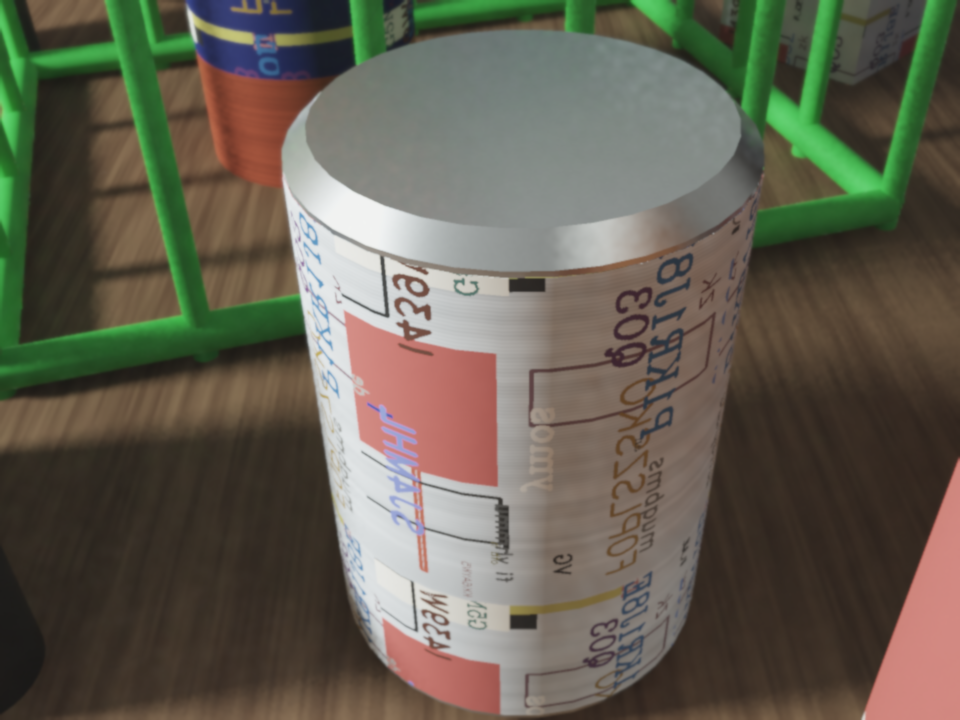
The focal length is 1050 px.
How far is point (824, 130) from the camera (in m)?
0.362
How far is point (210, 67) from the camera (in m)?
0.349
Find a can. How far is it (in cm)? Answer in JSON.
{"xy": [521, 350], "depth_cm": 14.3}
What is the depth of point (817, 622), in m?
0.220
